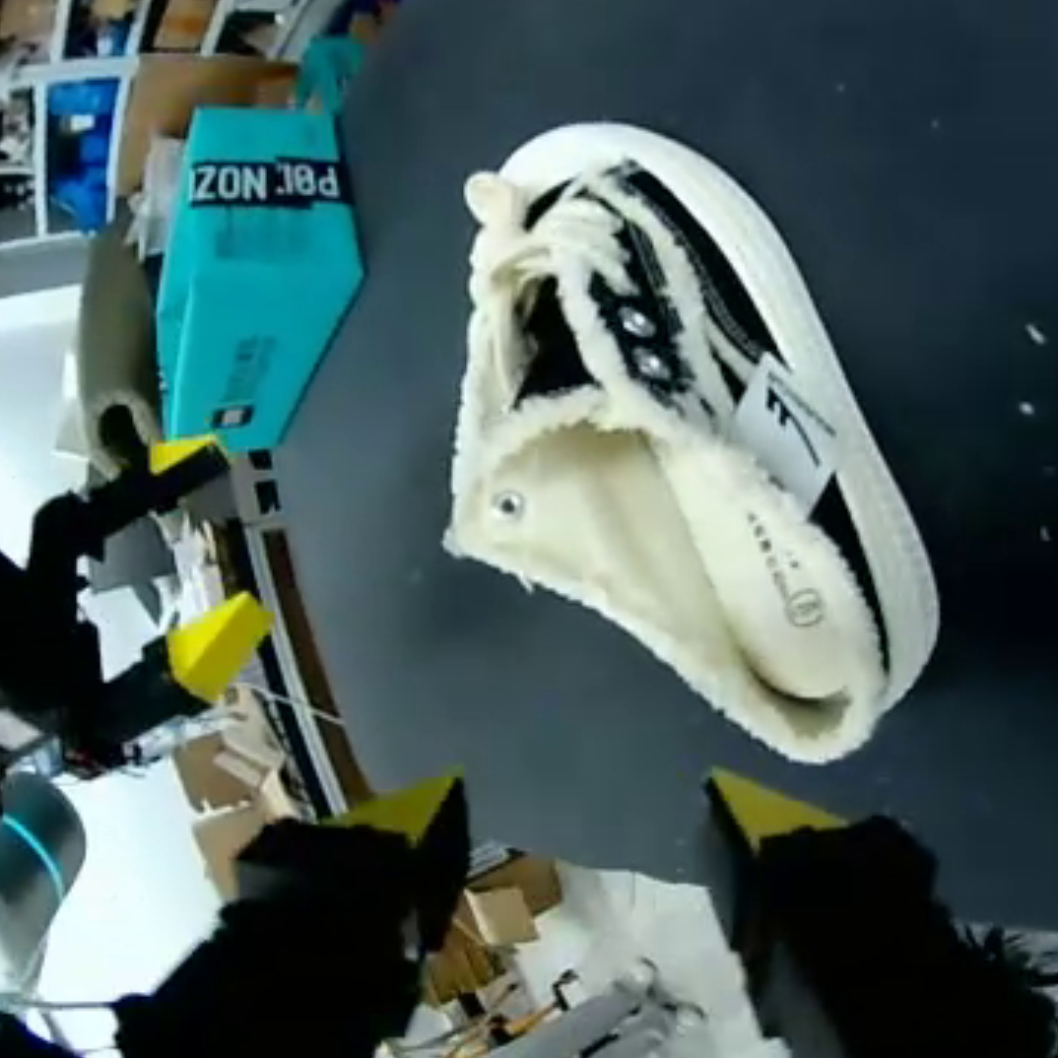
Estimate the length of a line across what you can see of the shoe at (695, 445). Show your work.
Real size ≈ 14.2 cm
Endpoints: (456, 554), (844, 378)
Size in the image = √((844 − 456)² + (554 − 378)²) = 426 px
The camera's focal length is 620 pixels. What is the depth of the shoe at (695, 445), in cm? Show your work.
Distance = focal length × real size ÷ size in the image = 620 × 14.2 ÷ 426 = 20.7 cm
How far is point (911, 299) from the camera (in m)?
0.17
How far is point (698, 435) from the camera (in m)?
0.16
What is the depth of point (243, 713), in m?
1.34
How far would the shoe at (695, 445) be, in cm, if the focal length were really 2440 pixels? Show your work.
Distance = focal length × real size ÷ size in the image = 2440 × 14.2 ÷ 426 = 81.3 cm
